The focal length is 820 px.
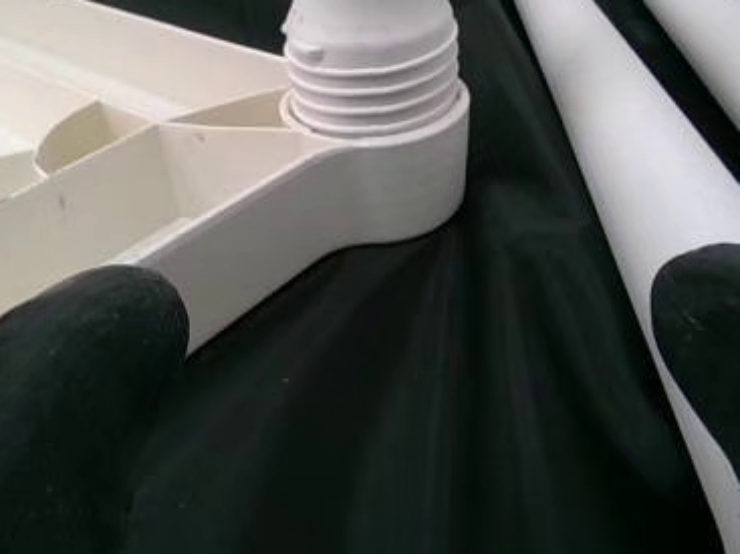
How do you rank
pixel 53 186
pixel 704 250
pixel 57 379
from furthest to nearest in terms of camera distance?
pixel 53 186 > pixel 704 250 > pixel 57 379

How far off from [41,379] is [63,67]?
323 mm

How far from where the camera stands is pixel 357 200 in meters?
0.222

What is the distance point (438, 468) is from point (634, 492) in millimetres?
36

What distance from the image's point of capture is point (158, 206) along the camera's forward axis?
9.56 inches

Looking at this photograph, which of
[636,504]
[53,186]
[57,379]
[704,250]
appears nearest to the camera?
[57,379]

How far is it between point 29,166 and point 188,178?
0.052 m

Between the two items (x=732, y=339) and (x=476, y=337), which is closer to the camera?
(x=732, y=339)

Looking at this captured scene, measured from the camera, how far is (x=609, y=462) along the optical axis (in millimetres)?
160

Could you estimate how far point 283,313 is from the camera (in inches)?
8.29

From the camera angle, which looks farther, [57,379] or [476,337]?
[476,337]

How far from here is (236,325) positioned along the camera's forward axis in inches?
8.15

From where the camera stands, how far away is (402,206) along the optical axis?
225 millimetres

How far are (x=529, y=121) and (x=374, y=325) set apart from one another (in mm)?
108

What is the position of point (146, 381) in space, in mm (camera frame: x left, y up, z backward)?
(23, -10, -83)

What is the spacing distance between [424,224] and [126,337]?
157mm

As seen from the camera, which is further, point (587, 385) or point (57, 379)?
point (587, 385)

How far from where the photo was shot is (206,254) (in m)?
0.188

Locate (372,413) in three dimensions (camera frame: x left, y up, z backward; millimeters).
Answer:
(0, -29, -178)

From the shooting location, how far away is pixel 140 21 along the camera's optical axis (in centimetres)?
30.6

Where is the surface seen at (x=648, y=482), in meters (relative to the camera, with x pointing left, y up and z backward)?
(-0.051, -0.037, -0.155)

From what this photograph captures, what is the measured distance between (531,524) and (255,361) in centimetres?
7.5

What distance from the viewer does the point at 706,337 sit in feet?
0.281
